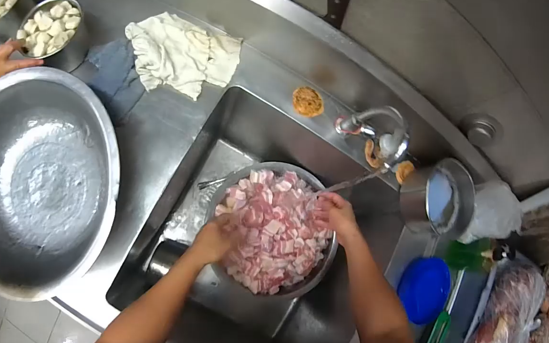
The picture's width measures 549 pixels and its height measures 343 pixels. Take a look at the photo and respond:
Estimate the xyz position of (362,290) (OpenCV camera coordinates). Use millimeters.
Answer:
(165, 213, 487)

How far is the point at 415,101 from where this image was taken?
1.760 feet

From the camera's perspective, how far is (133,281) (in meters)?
0.690

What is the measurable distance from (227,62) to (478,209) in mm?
655

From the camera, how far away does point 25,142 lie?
43.5 centimetres

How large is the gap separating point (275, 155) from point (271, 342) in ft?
1.984

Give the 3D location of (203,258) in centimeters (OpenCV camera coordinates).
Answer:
(-12.8, 16.0, 51.1)

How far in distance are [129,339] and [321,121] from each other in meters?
0.552

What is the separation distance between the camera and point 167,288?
43.3cm

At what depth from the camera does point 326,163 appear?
887mm

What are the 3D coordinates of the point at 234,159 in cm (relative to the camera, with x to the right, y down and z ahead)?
(-12.4, -3.7, 91.4)

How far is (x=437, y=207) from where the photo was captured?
59.6 centimetres

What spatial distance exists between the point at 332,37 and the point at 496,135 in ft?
1.349

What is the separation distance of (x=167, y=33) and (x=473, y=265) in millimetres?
920

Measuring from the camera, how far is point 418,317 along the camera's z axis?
0.600m

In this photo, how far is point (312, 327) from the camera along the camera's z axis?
0.836m

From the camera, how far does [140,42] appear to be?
50.9 centimetres
